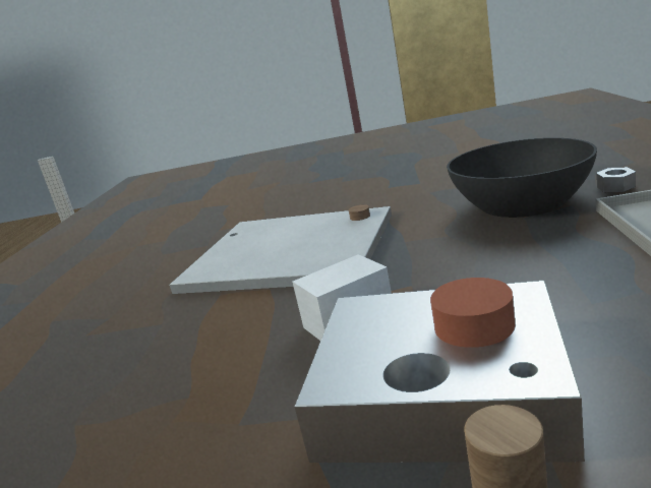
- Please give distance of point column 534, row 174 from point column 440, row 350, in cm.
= 22.6
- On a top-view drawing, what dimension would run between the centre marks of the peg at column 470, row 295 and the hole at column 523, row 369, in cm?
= 4.1
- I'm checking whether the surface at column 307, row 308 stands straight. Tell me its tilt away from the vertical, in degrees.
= 0
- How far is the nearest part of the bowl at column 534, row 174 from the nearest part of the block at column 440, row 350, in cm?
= 15.4
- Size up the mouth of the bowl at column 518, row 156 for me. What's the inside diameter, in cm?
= 11.6
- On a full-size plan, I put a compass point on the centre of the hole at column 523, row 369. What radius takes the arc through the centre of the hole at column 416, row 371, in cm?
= 4.4
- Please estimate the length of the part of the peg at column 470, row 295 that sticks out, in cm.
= 1.6
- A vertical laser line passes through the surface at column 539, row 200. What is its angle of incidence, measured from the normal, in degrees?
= 54
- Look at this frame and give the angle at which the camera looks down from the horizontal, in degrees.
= 20
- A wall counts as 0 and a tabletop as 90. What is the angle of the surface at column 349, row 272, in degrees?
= 90
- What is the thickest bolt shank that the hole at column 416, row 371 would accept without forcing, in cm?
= 2.9
